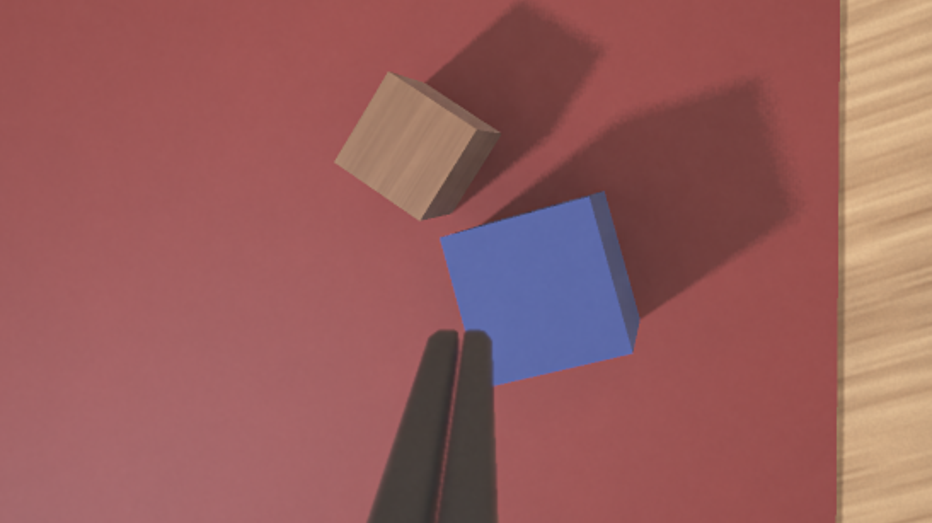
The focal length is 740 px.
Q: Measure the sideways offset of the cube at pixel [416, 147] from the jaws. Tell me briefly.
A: Roughly 2.0 cm left.
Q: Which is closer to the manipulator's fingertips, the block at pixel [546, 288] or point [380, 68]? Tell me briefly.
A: The block at pixel [546, 288] is nearer.
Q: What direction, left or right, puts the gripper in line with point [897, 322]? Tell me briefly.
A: Right, that's it.
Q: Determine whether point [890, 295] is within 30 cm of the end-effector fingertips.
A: yes
